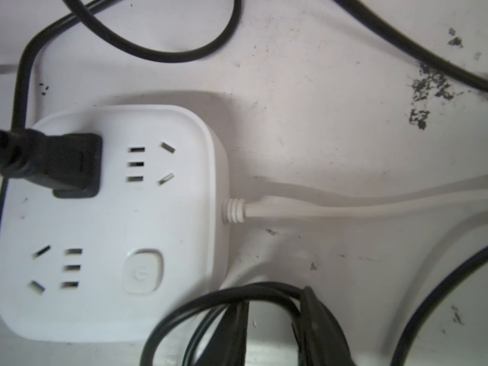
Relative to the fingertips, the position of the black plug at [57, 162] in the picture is higher.
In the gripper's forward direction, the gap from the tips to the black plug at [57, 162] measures 0.3 in.
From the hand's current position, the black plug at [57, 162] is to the left.
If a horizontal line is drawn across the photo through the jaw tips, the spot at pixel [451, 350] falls below it.
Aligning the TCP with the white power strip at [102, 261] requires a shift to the left.
